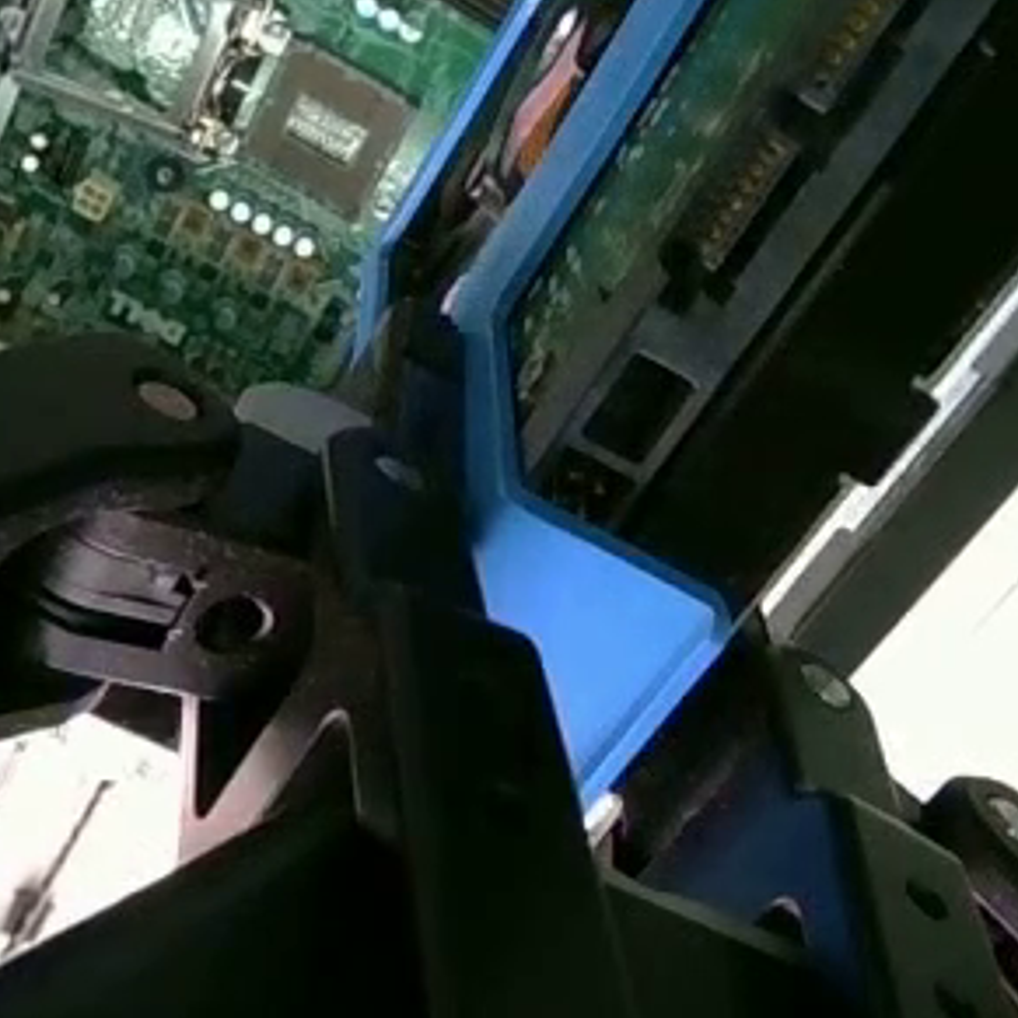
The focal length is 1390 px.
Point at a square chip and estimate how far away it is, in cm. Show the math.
Location: (330, 127)
Endpoints: (264, 99), (386, 160)
Size in the image = √((386 − 264)² + (160 − 99)²) = 136 px
True size ≈ 4.1 cm
Depth = focal length × true size ÷ size in the image = 1390 × 4.1 ÷ 136 = 41.9 cm
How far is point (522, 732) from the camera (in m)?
0.090
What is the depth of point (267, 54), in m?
0.409
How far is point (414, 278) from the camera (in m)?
0.207
